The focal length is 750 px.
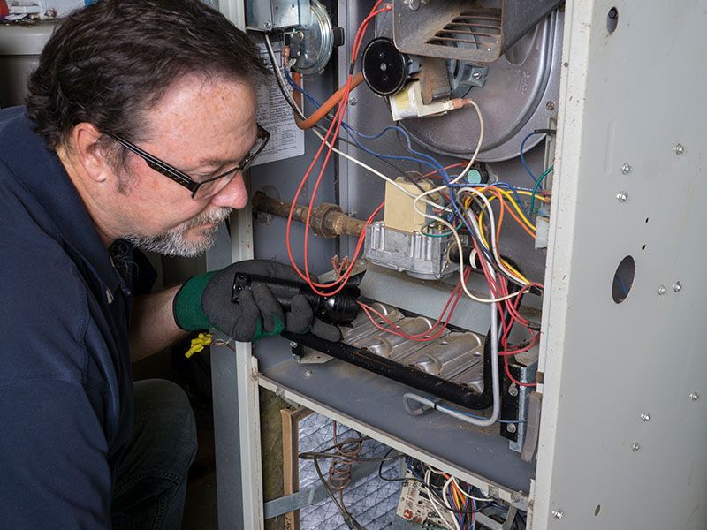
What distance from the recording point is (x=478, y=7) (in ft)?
3.53

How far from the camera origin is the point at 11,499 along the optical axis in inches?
34.5

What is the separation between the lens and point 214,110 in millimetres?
1041

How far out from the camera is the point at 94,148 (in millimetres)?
1081

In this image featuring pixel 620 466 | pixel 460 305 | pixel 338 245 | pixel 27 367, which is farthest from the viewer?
pixel 338 245

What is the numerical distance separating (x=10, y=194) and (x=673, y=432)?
3.46 feet

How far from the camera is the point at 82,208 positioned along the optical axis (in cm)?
108

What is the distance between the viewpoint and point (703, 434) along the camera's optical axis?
4.23ft

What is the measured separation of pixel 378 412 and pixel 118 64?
684 mm

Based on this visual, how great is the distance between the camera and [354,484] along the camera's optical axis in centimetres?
170

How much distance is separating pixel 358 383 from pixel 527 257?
0.38m

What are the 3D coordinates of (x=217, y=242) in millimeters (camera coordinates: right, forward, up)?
(-258, 1426, 43)

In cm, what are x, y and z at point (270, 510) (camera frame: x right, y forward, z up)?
(-17, 157, -51)

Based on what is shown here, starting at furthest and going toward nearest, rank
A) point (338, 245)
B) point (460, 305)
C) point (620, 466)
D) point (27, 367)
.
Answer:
point (338, 245)
point (460, 305)
point (620, 466)
point (27, 367)

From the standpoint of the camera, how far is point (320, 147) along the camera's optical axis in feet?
4.41

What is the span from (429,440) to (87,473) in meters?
0.52

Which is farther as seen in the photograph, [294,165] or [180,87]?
[294,165]

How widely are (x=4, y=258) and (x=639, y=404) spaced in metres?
0.89

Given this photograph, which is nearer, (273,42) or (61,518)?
(61,518)

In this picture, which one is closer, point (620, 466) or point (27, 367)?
point (27, 367)

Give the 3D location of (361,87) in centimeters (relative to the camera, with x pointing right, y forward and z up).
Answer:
(2, 142, 34)

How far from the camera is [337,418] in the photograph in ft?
4.17

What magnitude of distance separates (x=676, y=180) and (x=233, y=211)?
2.39 ft
